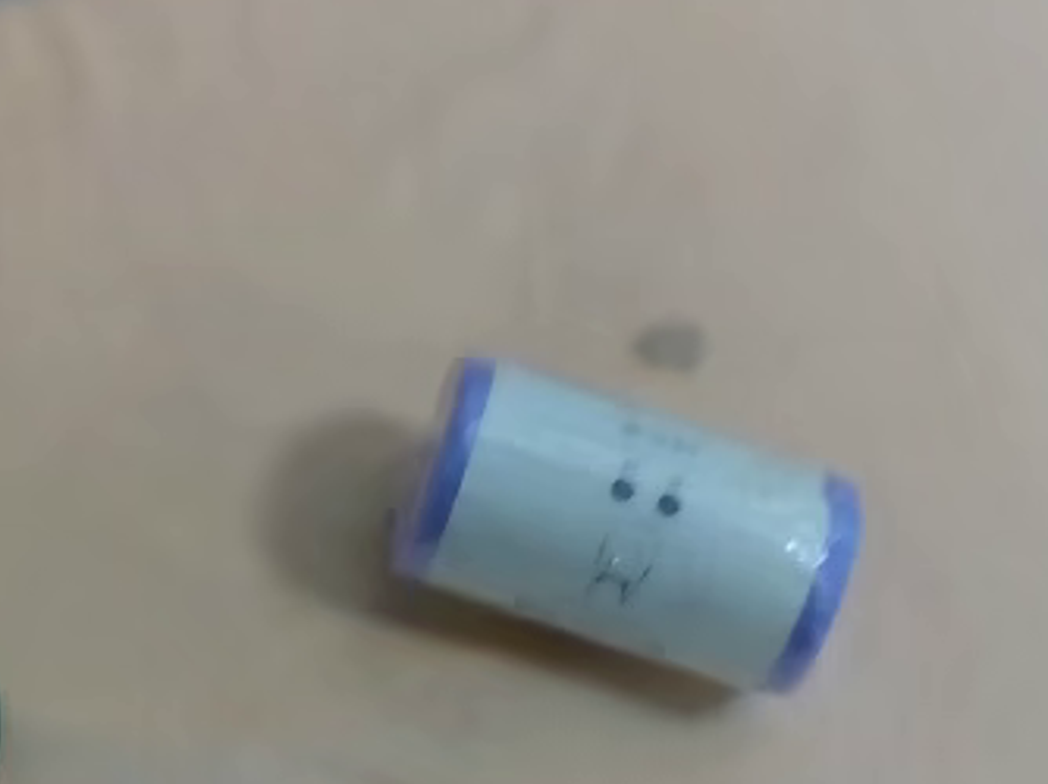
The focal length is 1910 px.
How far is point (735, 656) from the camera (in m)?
0.500
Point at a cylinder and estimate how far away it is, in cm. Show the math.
Position in the image: (588, 512)
Endpoints: (427, 460), (841, 598)
Apparent size = √((841 − 427)² + (598 − 460)²) = 436 px
Actual size ≈ 11.2 cm
Depth = focal length × actual size ÷ apparent size = 1910 × 11.2 ÷ 436 = 49.1 cm
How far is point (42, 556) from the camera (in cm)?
52.2
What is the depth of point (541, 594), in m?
0.507
